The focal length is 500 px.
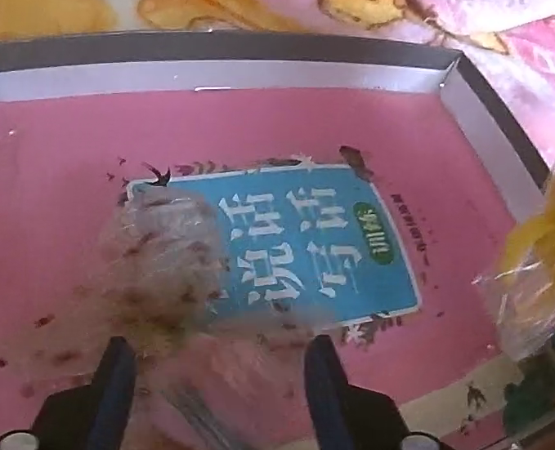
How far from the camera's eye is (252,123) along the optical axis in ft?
0.864

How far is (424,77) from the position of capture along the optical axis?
31.7cm

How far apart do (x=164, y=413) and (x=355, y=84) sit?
22.4cm

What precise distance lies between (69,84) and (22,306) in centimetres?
12.2

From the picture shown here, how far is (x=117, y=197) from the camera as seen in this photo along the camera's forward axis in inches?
8.48

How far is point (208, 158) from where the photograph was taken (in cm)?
24.1

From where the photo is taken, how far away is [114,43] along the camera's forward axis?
0.231 meters

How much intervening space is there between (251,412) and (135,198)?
105 mm

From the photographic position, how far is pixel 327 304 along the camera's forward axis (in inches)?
8.31

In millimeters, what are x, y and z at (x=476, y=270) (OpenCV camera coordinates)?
(103, 23, 246)

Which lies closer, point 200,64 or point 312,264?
point 312,264

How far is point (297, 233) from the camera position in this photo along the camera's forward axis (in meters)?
0.226

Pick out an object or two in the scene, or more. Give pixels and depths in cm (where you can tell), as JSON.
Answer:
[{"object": "clear packet", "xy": [161, 266]}, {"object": "printed card", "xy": [300, 242], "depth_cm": 22.3}, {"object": "blurry pink fluffy clip", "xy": [210, 405], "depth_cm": 17.2}]

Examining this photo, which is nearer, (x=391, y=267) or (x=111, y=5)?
(x=391, y=267)

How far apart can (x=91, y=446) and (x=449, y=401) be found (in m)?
0.167

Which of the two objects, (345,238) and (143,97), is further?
(143,97)

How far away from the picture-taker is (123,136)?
0.775 ft

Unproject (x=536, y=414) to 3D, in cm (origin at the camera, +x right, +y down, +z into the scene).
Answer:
(12.7, 8.9, 20.7)
